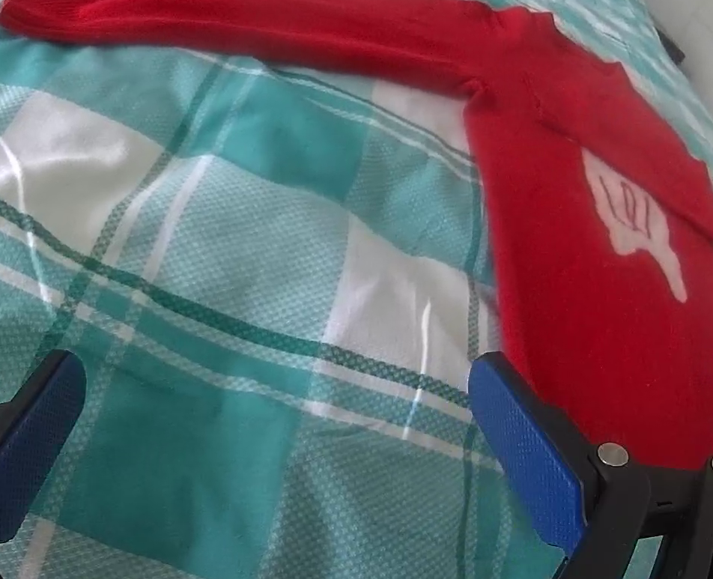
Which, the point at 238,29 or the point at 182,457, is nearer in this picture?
the point at 182,457

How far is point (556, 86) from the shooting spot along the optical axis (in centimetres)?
37.0

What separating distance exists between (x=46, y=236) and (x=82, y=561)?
4.55 inches

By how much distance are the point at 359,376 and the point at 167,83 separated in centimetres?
17.3

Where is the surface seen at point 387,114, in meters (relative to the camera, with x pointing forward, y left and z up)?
(0.265, -0.021, 0.104)

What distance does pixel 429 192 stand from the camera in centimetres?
24.9

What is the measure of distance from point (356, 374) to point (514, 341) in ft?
0.268

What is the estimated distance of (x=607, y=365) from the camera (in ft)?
0.759

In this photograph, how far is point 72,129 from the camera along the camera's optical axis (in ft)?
0.559

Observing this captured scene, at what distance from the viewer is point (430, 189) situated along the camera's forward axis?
251 mm

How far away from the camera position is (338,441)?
15.8 cm

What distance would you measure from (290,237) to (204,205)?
0.039 meters

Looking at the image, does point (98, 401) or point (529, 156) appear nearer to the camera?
point (98, 401)

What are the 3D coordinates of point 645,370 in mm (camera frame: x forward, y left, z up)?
(244, -181, -56)

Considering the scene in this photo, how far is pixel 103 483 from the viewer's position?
0.117 meters

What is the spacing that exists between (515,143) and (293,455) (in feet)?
0.836

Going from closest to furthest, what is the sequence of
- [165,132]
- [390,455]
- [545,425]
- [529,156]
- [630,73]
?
[545,425] < [390,455] < [165,132] < [529,156] < [630,73]

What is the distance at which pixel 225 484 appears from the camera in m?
0.135

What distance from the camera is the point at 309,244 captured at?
195 millimetres

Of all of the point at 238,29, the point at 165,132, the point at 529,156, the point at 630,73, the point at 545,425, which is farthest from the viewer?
the point at 630,73

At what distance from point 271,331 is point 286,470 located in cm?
5.2

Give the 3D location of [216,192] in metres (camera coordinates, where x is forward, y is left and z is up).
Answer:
(0.188, 0.060, 0.041)

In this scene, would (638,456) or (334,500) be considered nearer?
(334,500)
